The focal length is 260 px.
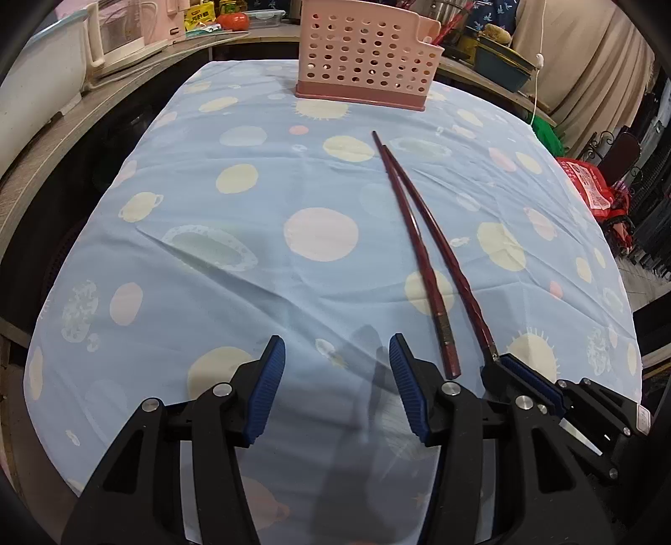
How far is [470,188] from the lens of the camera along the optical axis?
0.22 meters

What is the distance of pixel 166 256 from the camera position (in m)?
0.14

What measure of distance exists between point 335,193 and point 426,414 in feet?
0.53

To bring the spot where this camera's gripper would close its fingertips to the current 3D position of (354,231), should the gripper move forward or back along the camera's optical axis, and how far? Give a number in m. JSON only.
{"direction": "forward", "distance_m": 0.041}

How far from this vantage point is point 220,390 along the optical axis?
2.94 inches

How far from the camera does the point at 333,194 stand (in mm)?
187

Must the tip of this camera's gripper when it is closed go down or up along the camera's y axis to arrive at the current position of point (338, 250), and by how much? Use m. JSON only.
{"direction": "up", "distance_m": 0.048}

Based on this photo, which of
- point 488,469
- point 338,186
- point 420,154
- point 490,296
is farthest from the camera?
point 420,154

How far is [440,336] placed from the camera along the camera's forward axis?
14.0 centimetres

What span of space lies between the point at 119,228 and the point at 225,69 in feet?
1.29

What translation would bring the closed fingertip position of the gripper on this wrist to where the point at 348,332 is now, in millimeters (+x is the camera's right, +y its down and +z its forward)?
(7, -2, 6)

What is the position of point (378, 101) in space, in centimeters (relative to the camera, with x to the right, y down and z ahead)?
(5.7, -22.8, 28.7)

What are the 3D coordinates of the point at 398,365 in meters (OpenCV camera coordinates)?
(0.028, 0.041, 0.106)

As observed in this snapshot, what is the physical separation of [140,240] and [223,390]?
143mm

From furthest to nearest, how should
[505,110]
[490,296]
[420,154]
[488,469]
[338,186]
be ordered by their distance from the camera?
1. [505,110]
2. [420,154]
3. [338,186]
4. [490,296]
5. [488,469]

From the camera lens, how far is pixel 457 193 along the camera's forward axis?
0.688 ft

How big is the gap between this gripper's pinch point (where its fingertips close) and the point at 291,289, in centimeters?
3.8

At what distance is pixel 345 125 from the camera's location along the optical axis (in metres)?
0.24

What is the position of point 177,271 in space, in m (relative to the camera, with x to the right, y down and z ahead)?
(-0.100, 0.000, 0.141)

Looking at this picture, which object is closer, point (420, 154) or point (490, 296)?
point (490, 296)

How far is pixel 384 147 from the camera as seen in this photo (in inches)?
8.99

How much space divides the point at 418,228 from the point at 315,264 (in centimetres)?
8.0

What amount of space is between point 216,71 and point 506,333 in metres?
0.57

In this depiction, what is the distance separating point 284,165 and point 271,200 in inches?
1.67

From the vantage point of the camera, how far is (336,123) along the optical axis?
0.805ft

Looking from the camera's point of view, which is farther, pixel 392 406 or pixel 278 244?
pixel 278 244

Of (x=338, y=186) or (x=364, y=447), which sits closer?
(x=364, y=447)
